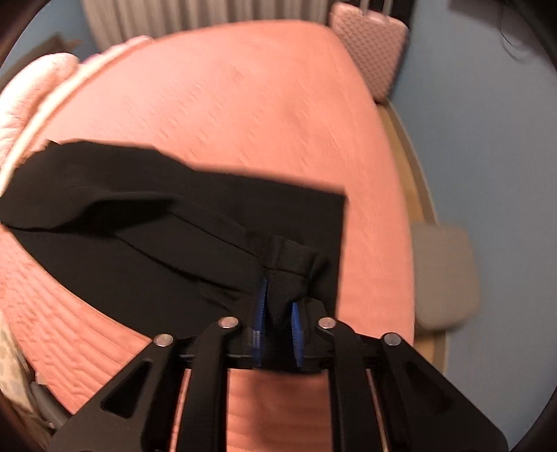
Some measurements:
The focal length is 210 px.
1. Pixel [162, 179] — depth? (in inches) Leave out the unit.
6.8
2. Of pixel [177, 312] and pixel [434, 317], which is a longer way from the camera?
pixel [434, 317]
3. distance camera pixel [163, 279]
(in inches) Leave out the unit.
5.6
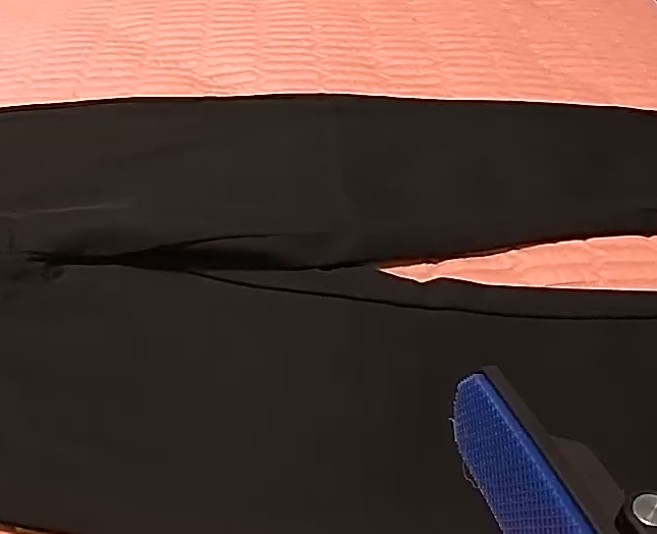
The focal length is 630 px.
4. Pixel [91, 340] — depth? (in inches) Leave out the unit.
15.5
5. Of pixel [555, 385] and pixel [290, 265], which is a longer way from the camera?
pixel [290, 265]
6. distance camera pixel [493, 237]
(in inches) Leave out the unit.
19.2
